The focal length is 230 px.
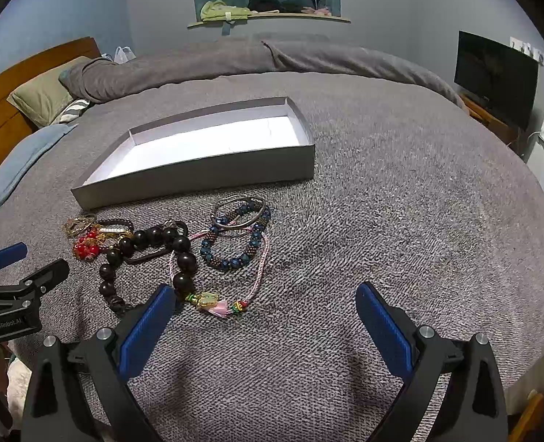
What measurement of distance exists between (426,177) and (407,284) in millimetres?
142

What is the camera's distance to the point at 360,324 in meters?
0.132

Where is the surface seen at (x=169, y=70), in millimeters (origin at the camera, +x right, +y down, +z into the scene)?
(-396, -601, 678)

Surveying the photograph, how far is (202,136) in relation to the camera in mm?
320

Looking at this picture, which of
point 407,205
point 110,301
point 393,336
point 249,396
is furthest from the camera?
point 407,205

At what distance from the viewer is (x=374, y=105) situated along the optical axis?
40.3 cm

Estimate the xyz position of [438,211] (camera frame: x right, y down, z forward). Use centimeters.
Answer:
(16.8, -1.0, 18.1)

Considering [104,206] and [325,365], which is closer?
[325,365]

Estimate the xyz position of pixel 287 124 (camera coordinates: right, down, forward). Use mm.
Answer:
(24, -145, 316)

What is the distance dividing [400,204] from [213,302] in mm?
178

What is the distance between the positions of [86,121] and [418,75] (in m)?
1.279

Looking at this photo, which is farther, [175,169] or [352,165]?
[352,165]

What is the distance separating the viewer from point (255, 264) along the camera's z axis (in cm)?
15.7

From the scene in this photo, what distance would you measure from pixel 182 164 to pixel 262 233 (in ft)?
0.323

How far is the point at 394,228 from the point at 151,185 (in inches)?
9.11

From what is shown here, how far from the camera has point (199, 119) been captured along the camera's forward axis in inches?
13.15

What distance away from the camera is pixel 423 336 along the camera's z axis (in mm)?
61

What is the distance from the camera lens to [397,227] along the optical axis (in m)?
0.172

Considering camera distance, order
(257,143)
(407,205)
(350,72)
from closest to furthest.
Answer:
(407,205)
(257,143)
(350,72)

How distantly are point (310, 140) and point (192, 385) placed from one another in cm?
23.0

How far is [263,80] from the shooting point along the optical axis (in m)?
0.572

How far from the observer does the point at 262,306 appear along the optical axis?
144mm

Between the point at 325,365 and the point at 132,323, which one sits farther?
the point at 325,365
